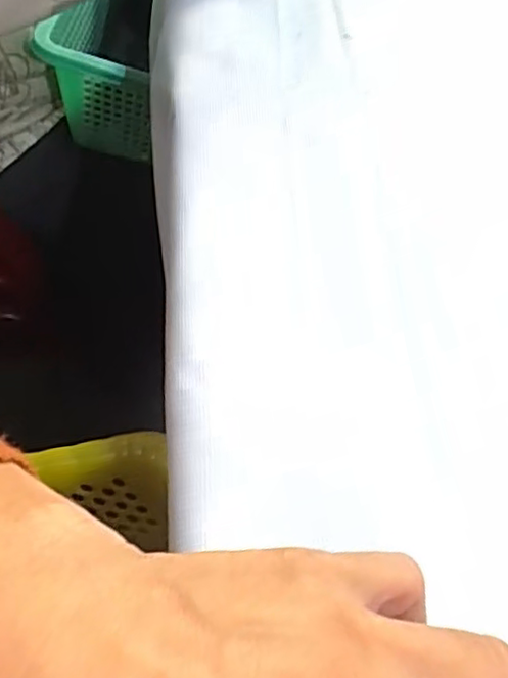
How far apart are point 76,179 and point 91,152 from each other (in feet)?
0.087

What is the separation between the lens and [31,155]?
533mm

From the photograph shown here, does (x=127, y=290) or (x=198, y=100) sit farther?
(x=127, y=290)

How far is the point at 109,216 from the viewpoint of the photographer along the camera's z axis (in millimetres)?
527

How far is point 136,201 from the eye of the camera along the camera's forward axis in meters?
0.530

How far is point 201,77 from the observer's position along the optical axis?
340 millimetres

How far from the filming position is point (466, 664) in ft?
0.469

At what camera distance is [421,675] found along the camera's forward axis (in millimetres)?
142

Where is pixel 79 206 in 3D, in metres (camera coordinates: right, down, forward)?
(-0.140, -0.107, 0.526)

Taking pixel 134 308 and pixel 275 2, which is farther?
pixel 134 308

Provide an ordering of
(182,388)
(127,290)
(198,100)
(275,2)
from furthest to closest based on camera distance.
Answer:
(127,290) > (275,2) > (198,100) > (182,388)

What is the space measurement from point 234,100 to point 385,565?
0.791ft

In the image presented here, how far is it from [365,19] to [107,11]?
32.0 cm

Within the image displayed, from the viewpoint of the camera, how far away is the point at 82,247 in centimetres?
53.0

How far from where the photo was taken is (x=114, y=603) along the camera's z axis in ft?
0.447

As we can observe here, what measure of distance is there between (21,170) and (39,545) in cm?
44.4

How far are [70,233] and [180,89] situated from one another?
22.2 centimetres

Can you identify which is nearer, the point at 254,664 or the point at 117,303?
the point at 254,664

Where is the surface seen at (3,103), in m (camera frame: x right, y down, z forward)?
(-0.201, -0.190, 0.528)

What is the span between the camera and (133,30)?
638 mm

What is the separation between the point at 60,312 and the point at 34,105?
176 mm

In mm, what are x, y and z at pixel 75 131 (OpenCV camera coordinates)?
(-143, -166, 521)

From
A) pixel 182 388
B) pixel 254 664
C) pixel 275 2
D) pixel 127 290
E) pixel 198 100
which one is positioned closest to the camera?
pixel 254 664
